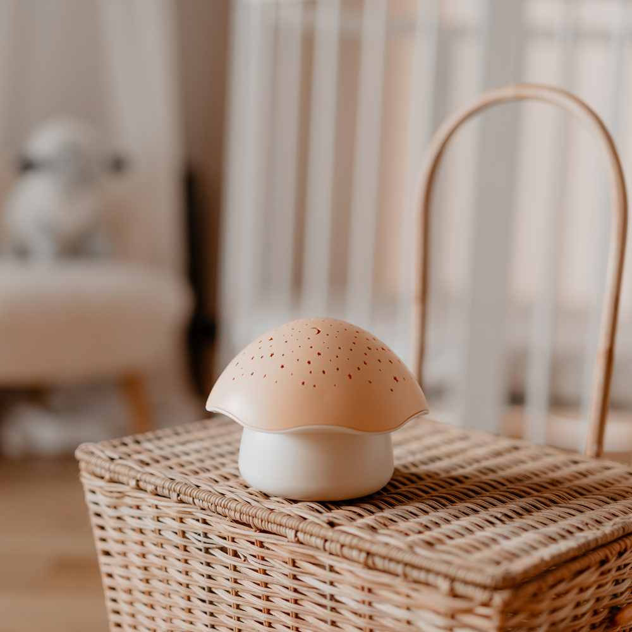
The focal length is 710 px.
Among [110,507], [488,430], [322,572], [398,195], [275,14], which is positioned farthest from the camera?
[398,195]

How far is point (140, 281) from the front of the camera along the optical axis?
1.57 m

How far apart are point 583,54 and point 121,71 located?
116 centimetres

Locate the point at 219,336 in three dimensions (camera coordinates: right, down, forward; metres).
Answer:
(-0.26, 0.06, 1.92)

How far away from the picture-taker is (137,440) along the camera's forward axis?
0.70 meters

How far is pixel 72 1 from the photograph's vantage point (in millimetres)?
1925

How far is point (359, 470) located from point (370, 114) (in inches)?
52.4

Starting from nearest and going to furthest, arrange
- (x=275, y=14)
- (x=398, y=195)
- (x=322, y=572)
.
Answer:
(x=322, y=572) < (x=275, y=14) < (x=398, y=195)

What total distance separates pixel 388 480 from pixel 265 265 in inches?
45.5

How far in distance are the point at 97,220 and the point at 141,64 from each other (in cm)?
47

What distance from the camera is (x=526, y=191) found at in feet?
6.15

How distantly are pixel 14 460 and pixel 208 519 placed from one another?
1173 millimetres

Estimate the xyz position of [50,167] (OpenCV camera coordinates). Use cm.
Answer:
(-63, -35, 167)

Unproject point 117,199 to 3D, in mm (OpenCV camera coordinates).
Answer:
(-494, -290, 1765)

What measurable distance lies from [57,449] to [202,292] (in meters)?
0.72

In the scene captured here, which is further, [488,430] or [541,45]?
[541,45]

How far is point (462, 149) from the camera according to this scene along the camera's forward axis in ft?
4.92

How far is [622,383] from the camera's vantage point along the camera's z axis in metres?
1.43

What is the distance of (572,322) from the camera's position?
1.53 m

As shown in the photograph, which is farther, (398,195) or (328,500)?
(398,195)

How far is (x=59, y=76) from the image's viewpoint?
1.96 meters

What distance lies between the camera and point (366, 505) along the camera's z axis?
21.6 inches

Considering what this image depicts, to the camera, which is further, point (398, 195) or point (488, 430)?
point (398, 195)
